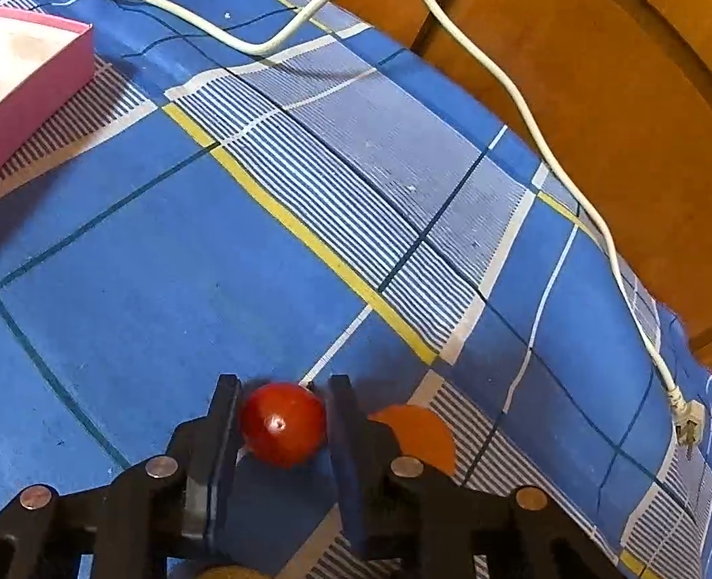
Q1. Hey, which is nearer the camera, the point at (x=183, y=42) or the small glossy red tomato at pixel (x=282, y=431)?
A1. The small glossy red tomato at pixel (x=282, y=431)

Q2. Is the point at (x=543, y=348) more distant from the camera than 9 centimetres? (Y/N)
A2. Y

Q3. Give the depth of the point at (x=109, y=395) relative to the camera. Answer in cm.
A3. 10.8 centimetres

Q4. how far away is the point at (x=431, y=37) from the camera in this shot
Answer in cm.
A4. 29.9 centimetres

